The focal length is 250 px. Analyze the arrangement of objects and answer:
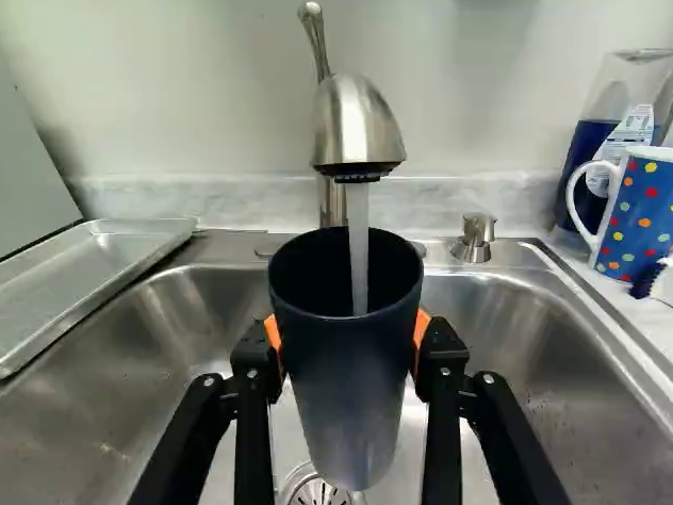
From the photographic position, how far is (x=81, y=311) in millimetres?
274

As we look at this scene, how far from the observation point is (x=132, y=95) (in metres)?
0.43

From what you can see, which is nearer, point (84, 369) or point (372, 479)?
point (372, 479)

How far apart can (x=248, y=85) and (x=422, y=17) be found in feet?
0.84

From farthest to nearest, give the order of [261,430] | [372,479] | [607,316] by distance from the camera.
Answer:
1. [607,316]
2. [372,479]
3. [261,430]

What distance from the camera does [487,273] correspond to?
0.32m

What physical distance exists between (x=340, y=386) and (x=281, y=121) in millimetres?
415

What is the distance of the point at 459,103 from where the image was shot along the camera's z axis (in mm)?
370

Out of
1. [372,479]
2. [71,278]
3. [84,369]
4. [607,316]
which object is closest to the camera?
[372,479]

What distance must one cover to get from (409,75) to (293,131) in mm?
190

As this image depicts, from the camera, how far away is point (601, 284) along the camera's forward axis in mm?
287

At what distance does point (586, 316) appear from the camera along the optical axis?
9.80 inches

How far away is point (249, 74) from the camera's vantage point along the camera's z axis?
0.39 m

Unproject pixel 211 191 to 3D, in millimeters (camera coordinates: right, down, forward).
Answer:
(-222, -108, 465)

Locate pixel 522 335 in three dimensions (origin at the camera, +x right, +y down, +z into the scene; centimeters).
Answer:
(23.2, 10.3, 30.3)

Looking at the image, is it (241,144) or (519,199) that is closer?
(519,199)

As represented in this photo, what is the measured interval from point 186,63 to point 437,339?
503 mm

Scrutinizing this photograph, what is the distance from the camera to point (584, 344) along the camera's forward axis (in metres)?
0.23

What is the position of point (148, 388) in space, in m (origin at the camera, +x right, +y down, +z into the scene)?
(-0.260, 0.188, 0.349)

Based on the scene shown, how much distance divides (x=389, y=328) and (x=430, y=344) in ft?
0.13

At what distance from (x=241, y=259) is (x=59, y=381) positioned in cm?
22.8

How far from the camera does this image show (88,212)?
0.51m

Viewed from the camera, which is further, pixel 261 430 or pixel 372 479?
pixel 372 479
